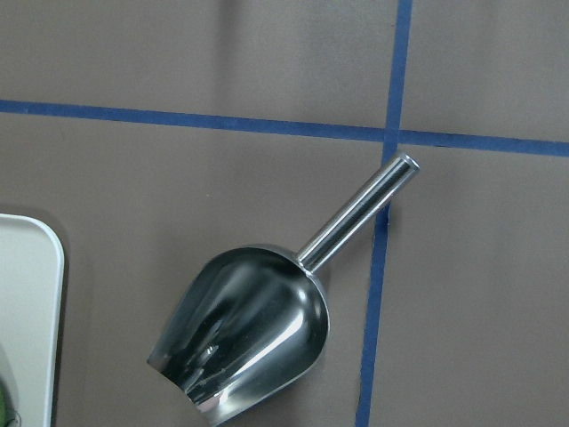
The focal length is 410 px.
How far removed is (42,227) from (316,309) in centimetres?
22.0

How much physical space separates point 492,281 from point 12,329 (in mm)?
374

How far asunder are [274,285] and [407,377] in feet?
0.409

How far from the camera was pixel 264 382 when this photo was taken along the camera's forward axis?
0.284m

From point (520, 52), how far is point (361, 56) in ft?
0.367

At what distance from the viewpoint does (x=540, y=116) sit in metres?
0.291

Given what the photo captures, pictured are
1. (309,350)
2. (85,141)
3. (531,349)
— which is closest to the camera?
(309,350)

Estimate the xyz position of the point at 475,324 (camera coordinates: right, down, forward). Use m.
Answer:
(0.138, 0.082, 0.299)

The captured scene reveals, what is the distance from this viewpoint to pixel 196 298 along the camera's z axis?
0.282 m

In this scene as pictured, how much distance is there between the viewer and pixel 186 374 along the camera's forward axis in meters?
0.297

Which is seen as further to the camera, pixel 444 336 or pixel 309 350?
pixel 444 336

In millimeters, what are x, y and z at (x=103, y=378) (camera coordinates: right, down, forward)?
(-145, 133, 328)

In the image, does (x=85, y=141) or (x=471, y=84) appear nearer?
(x=471, y=84)

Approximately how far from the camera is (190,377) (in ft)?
0.973

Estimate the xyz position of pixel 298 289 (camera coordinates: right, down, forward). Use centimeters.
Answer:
(0.9, 5.2, 27.7)

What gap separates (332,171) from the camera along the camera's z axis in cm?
30.6

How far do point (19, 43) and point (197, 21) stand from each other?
148 millimetres

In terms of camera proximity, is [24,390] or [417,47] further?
[24,390]

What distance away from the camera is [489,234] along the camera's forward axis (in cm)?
29.6

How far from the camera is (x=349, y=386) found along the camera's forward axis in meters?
0.309

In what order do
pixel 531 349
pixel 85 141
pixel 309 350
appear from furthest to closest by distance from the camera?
pixel 85 141 > pixel 531 349 > pixel 309 350

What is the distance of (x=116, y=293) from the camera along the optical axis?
1.067 ft

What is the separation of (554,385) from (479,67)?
0.236m
